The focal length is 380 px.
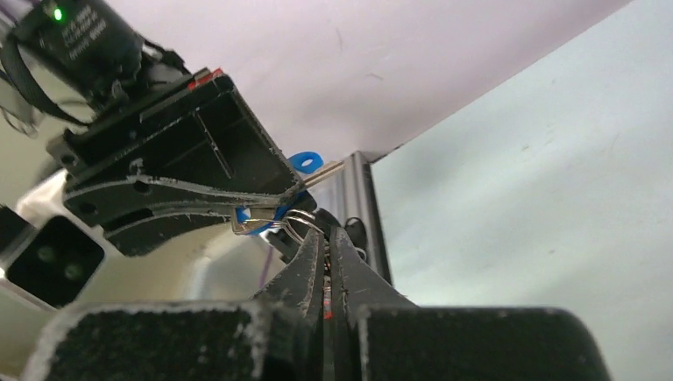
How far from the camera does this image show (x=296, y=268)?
3.85 inches

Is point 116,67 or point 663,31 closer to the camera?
point 116,67

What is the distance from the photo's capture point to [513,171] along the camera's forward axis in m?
0.508

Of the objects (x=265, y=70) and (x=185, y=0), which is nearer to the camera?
(x=185, y=0)

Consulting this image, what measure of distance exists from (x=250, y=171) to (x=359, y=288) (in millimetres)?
102

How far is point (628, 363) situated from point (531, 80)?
432 mm

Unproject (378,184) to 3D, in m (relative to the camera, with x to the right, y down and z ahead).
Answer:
(0.075, -0.011, 0.690)

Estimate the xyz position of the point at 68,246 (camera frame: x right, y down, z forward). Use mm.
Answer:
(-155, 32, 213)

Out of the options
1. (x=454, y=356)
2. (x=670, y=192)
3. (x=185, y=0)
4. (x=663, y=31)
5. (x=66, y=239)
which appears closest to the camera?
(x=454, y=356)

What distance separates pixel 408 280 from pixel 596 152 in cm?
27.5

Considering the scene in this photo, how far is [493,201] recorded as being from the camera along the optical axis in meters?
0.497

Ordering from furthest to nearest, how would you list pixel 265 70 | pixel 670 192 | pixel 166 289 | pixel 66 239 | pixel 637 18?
pixel 166 289 > pixel 265 70 > pixel 637 18 > pixel 670 192 > pixel 66 239

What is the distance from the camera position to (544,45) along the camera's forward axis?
67.1cm

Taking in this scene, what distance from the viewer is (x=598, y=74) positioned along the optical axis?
20.33 inches

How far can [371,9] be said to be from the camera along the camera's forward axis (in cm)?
62.8

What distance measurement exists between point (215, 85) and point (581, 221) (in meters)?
0.401

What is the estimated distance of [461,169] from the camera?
57.4 centimetres

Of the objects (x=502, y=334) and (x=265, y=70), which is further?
(x=265, y=70)

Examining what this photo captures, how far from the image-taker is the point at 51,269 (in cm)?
20.5

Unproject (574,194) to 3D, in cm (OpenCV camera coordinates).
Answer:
(27.1, 0.4, 43.0)

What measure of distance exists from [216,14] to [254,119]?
21.33 inches

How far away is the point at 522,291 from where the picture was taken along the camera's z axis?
1.313 feet

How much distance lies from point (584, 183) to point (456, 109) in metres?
0.354
